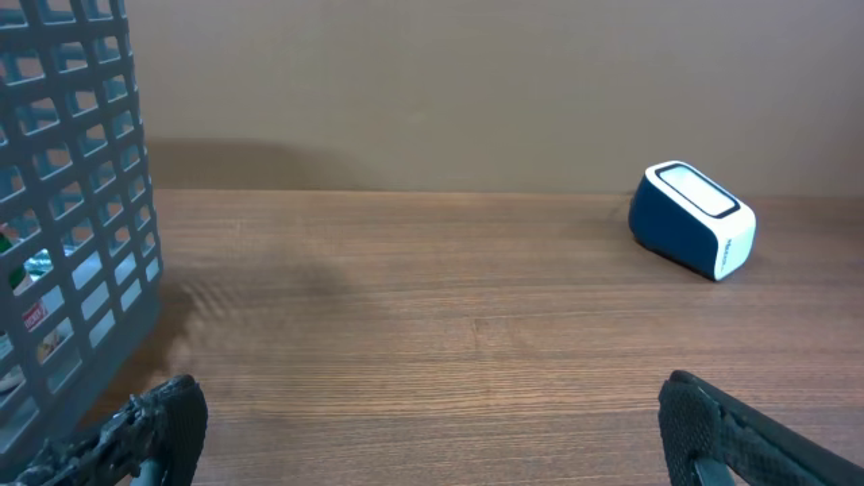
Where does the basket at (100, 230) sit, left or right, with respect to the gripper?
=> Left, no doubt.
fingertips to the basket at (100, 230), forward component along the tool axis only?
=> About 17.3 centimeters, forward only.
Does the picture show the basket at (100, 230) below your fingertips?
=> No.
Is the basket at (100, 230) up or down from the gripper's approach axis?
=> Move down.
